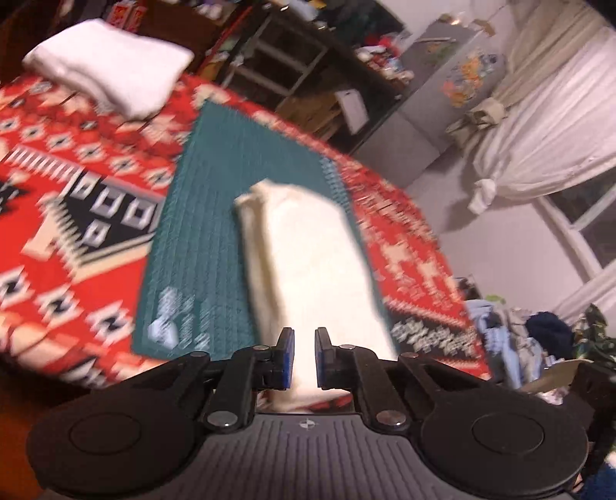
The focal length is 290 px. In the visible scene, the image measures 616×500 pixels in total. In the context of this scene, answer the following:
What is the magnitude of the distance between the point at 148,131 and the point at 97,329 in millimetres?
265

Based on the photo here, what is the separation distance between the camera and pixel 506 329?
0.62 meters

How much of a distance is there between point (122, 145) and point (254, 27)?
4.780 ft

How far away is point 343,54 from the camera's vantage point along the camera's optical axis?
128.1 cm

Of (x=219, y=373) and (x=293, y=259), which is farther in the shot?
(x=293, y=259)

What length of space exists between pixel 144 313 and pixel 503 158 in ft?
5.92

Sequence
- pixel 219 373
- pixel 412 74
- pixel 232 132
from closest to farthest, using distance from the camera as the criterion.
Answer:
pixel 219 373
pixel 232 132
pixel 412 74

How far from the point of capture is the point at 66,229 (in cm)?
17.3

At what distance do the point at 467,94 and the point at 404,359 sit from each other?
197.8cm

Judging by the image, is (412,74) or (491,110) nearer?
(491,110)

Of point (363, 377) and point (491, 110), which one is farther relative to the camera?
point (491, 110)

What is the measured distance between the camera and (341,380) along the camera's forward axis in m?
0.10

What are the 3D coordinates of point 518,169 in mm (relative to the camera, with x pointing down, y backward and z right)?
(-558, -1217, 1182)

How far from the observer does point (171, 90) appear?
1.254ft

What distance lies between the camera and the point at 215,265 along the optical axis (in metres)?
0.26

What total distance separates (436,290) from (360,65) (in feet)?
4.76

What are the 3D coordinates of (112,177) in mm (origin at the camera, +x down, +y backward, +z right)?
(-91, -229, -197)

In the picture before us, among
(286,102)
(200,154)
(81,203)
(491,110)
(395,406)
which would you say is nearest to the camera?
(395,406)

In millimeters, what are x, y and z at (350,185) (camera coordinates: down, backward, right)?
(-175, -580, 91)

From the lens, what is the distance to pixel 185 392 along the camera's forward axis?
6.8 centimetres

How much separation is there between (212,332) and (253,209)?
132mm

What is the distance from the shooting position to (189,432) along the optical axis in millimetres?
53

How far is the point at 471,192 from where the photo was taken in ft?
5.16
